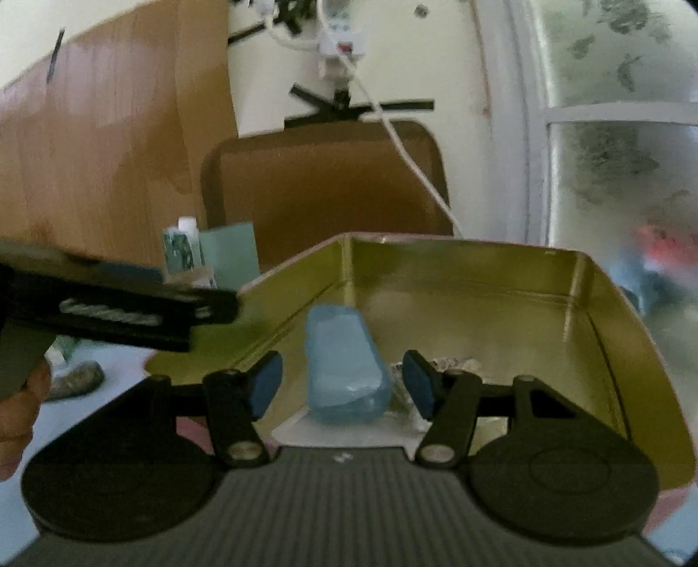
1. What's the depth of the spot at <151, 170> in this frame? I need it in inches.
Close to 17.0 inches.
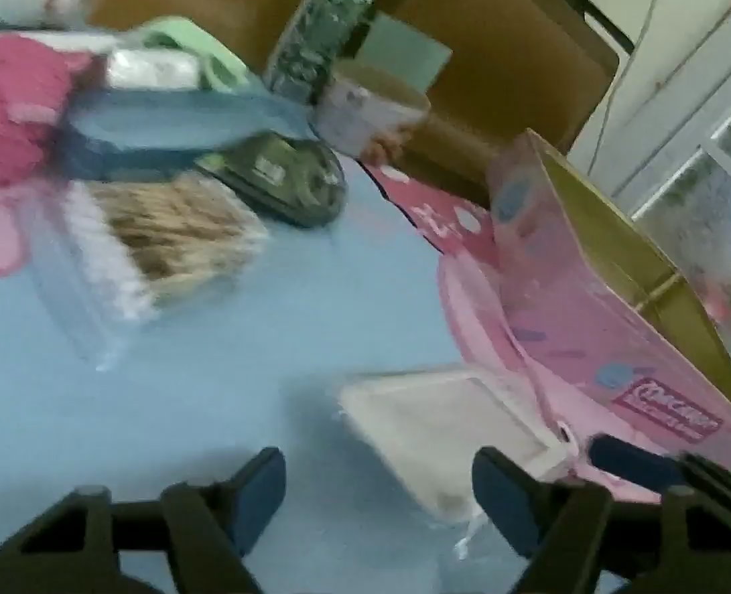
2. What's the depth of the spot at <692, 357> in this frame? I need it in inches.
Close to 18.8 inches.
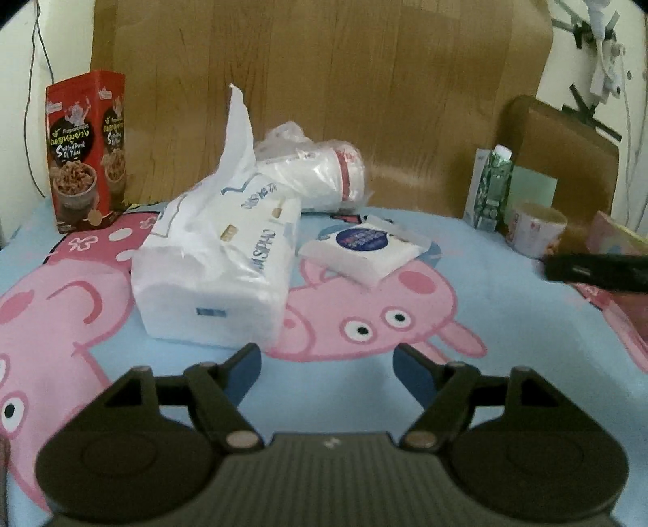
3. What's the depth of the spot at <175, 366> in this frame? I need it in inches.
Close to 5.4 inches.
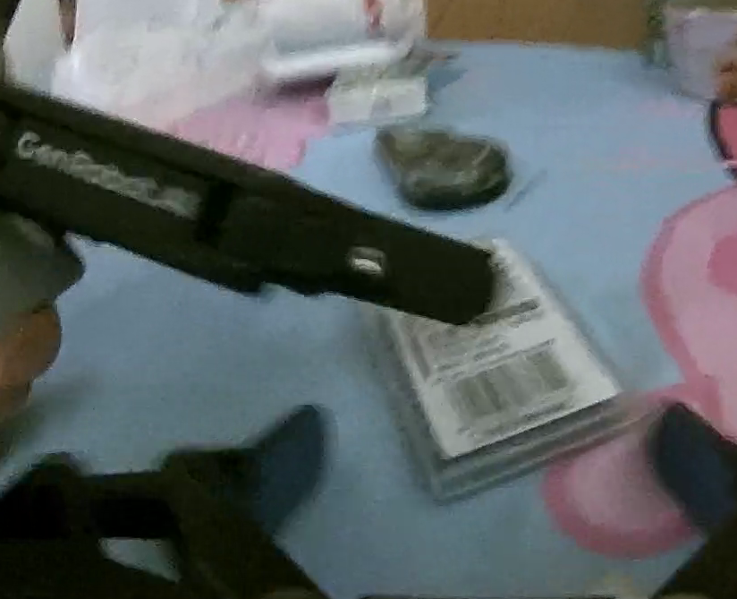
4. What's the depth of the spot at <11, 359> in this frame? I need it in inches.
Close to 5.6 inches.
